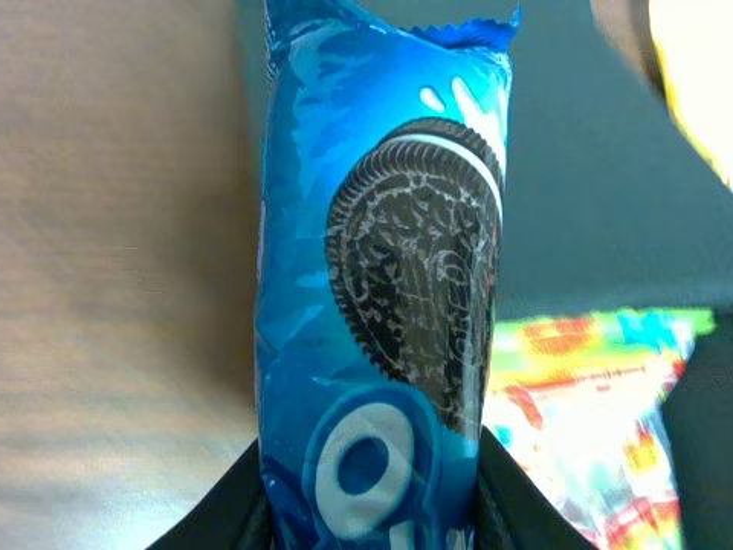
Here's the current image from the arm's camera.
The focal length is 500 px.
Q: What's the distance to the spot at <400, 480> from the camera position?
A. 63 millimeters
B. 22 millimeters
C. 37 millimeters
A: A
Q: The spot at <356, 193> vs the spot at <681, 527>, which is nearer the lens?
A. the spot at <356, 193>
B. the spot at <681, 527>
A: A
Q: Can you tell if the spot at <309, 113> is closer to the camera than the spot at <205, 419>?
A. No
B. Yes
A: B
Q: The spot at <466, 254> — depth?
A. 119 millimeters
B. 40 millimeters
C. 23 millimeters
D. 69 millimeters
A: D
